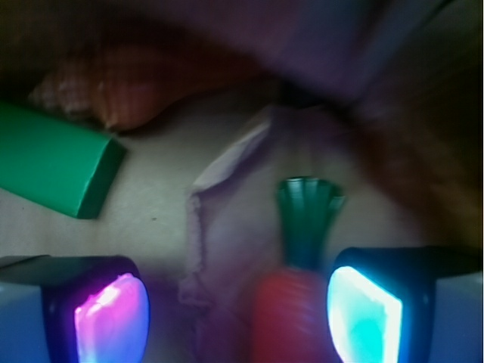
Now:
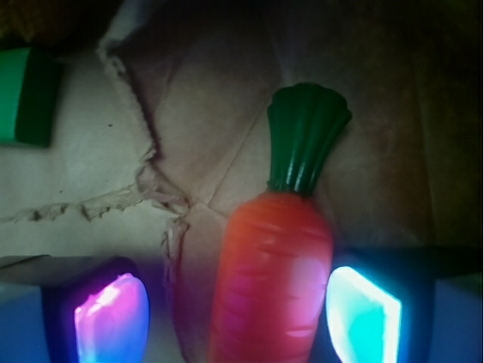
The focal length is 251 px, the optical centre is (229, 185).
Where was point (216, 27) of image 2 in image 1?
[266, 160]
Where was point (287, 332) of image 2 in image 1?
out of view
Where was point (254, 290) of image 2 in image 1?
out of view
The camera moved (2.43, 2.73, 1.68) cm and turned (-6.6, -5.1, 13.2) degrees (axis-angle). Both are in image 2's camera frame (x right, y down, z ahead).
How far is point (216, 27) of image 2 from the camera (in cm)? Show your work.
Match in image 1: (266, 160)
Lens distortion: small
Without the rotation = (266, 160) rotated by (6.6, 5.1, -13.2) degrees = (280, 119)
Shift in y = 119 − 27 = 92 px
Pixels from centre = 119 − 185 = -66 px
Depth = (focal length × move down − pixels from centre × move ahead) ÷ shift = (251 × 2.73 − (-66) × 1.68) ÷ 92 = (685.23 − (-110.88)) ÷ 92 = 796.11 ÷ 92 = 8.7 cm
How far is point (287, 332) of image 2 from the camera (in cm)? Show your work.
Match in image 1: out of view, so can't triangulate
Estimated depth ≈ 6.3 cm
